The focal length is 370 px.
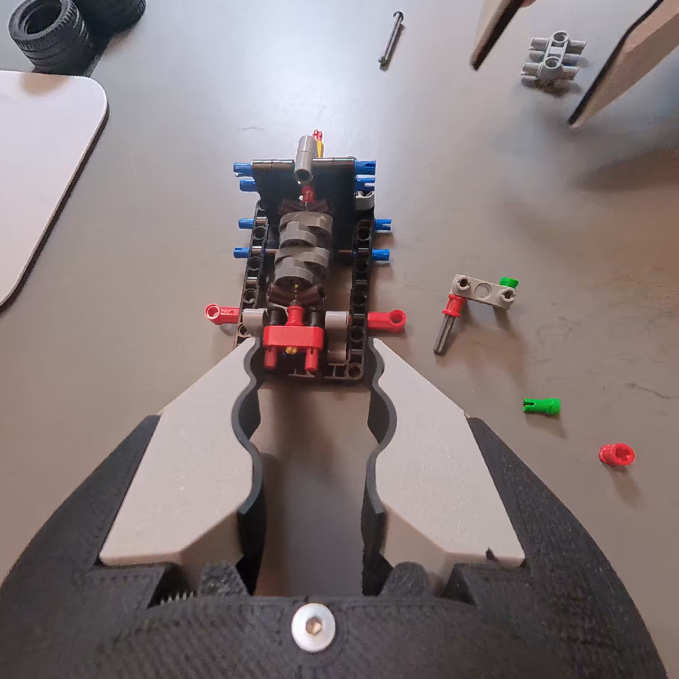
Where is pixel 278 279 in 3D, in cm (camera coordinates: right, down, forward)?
(-2.4, -2.1, 14.0)

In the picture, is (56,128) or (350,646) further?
(56,128)

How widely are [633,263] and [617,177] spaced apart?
0.042m

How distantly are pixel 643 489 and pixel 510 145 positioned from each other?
158 millimetres

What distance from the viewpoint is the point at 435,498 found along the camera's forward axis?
7.1 centimetres

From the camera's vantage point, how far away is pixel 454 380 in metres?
0.153

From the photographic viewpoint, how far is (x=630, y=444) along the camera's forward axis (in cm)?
13.8

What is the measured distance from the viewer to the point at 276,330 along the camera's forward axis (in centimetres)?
13.8

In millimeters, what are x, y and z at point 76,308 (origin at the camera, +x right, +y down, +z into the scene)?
(-137, -15, 183)

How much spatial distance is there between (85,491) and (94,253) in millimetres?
169

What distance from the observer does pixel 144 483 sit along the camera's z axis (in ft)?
0.229

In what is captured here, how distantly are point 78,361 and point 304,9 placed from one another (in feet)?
0.794

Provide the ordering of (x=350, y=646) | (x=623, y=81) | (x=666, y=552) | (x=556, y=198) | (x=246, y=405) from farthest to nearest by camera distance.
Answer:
(x=556, y=198)
(x=623, y=81)
(x=666, y=552)
(x=246, y=405)
(x=350, y=646)

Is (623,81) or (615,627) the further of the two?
(623,81)

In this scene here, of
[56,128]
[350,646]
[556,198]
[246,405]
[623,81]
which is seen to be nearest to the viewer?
[350,646]

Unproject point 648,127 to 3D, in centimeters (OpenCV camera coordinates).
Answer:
(13.7, -9.2, 18.6)

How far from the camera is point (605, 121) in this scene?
7.47 inches

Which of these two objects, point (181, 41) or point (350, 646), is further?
point (181, 41)

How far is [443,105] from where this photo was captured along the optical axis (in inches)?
8.03

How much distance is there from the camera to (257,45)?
9.26 inches

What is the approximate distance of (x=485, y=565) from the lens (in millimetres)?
60

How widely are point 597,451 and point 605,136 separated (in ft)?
0.469

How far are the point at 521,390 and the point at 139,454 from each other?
137 millimetres
